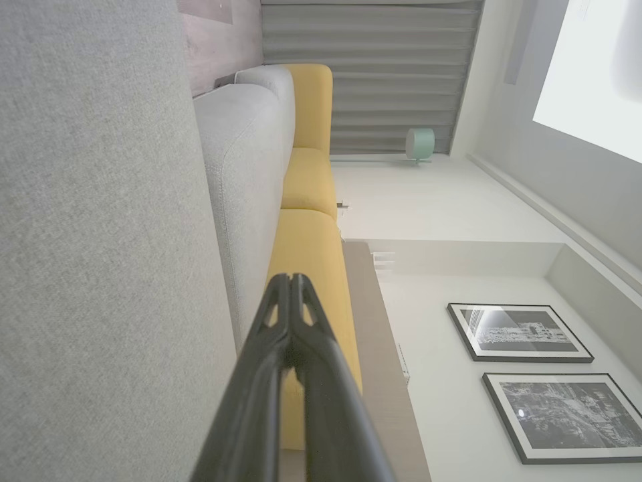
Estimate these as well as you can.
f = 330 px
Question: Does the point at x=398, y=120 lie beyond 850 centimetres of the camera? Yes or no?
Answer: No.

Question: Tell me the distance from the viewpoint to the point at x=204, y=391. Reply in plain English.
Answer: Looks like 35 centimetres.

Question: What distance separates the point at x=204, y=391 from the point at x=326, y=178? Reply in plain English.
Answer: Just about 201 centimetres.

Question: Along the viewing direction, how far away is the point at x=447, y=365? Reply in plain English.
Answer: The camera is 164 centimetres from the point at x=447, y=365.

